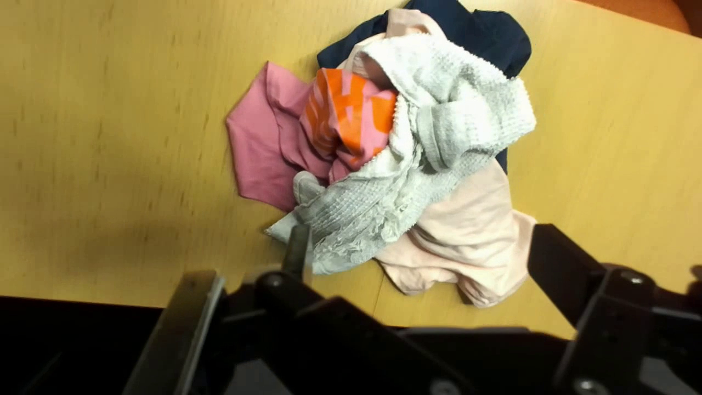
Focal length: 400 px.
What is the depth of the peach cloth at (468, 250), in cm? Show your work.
True size: about 17.8 cm
Opposite edges: (410, 294), (520, 212)
Size in pixels = sqrt((520 - 410)^2 + (294 - 212)^2) = 137 px
Distance = focal length * true size / size in pixels = 400 * 17.8 / 137 = 52.0 cm
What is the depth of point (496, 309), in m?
0.591
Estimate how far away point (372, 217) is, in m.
0.386
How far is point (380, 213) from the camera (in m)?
0.384
